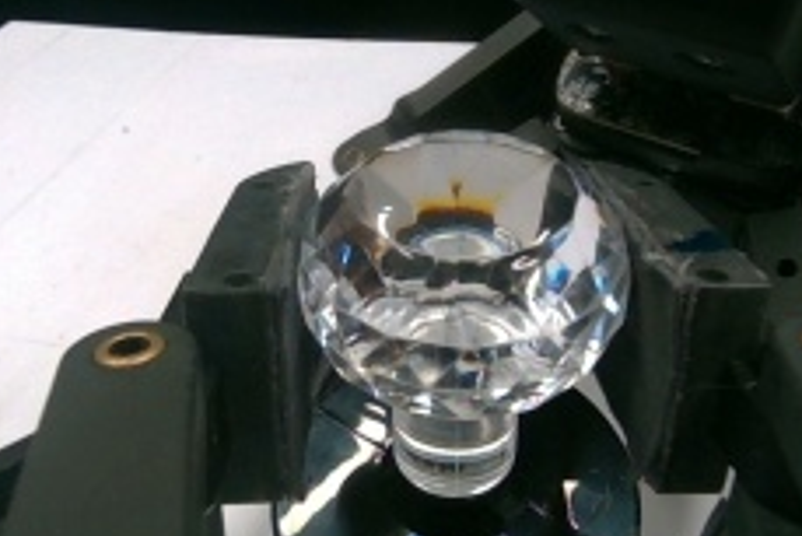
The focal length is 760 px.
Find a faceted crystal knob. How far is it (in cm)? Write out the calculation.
Location: (464, 257)
Opposite edges: (345, 377), (605, 210)
Size in the image = √((605 − 345)² + (377 − 210)²) = 309 px
Actual size ≈ 3.4 cm
Depth = focal length × actual size ÷ size in the image = 760 × 3.4 ÷ 309 = 8.4 cm
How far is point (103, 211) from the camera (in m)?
0.35
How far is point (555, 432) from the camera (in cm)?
11.8
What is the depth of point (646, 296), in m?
0.08
